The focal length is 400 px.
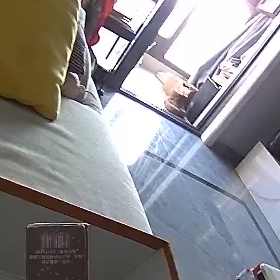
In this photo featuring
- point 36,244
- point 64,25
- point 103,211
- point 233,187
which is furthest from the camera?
point 233,187

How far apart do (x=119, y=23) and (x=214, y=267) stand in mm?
1274

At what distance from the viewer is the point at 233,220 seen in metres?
2.082

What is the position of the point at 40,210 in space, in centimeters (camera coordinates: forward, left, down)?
(29.3, 7.5, 5.3)

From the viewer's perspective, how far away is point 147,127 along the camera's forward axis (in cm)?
237.7

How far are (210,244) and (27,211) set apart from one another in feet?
4.883

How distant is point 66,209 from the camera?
0.299 metres

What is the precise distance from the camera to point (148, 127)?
2.393m

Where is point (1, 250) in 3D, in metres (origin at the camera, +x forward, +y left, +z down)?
(0.313, 0.115, 0.091)

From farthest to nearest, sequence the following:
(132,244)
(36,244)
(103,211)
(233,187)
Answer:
(233,187) > (103,211) > (132,244) > (36,244)

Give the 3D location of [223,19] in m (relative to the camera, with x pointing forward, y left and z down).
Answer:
(3.203, -0.711, -1.015)

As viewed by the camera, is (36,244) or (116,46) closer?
(36,244)

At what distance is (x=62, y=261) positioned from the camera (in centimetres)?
11.8

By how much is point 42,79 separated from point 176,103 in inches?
95.45

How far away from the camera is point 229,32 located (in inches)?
128.47

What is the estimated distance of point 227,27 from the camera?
3.247 metres

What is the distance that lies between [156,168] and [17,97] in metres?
1.364

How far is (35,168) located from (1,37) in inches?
10.06

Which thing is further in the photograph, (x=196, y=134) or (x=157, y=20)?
(x=196, y=134)

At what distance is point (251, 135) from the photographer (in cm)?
281.8

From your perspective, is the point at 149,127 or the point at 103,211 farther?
the point at 149,127

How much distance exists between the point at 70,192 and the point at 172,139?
6.567 feet

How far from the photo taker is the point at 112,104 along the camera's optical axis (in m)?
2.329
